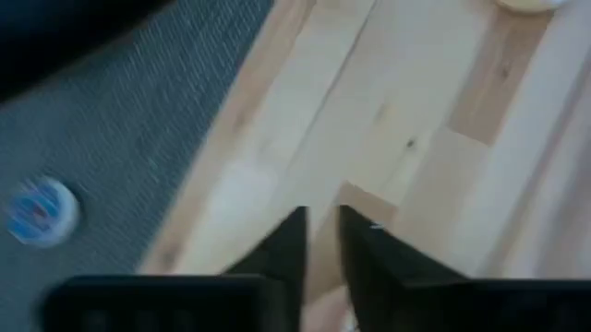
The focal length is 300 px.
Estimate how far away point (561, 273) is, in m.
0.226
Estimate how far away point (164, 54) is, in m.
0.263
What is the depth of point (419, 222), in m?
0.243
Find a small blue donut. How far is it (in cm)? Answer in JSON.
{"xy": [42, 211], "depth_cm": 23.3}
